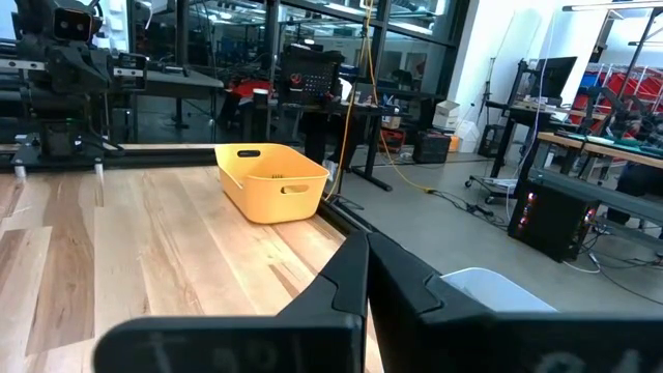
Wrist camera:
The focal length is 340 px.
Prompt: Please report the distance between the lens and point (406, 234). Tell me briefly.
Response: Maybe 2.57 m.

Prompt: I'd like the distance from the camera to point (269, 199). Tell me briefly.
Response: Maybe 0.50 m.

Prompt: What is the distance between the camera and point (49, 47)? Tell me briefly.
Response: The camera is 0.42 m from point (49, 47).

Prompt: Which of these two is further from the camera: point (610, 273), point (577, 307)? Tell me briefly.
Response: It's point (610, 273).

Prompt: which one closer to camera, point (427, 114) or point (199, 151)? Tell me briefly.
Response: Pretty sure it's point (199, 151).

Prompt: Estimate how far point (427, 114) lies from point (199, 151) in the physical scene. Tell me briefly.
Response: About 5.48 m, straight-line.

